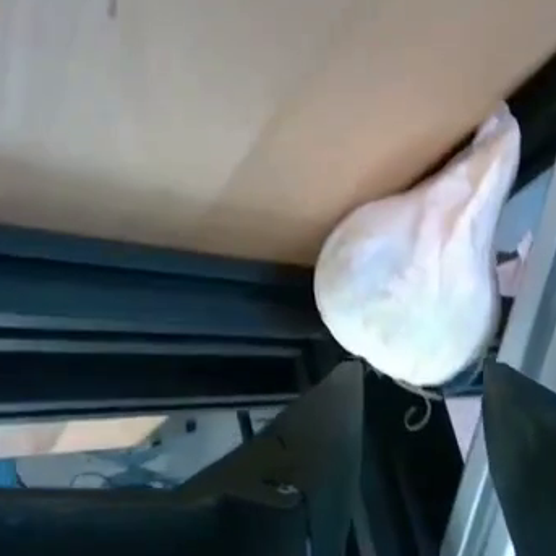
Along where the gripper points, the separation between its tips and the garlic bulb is 2.6cm.
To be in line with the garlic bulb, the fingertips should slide 0.3cm to the right.
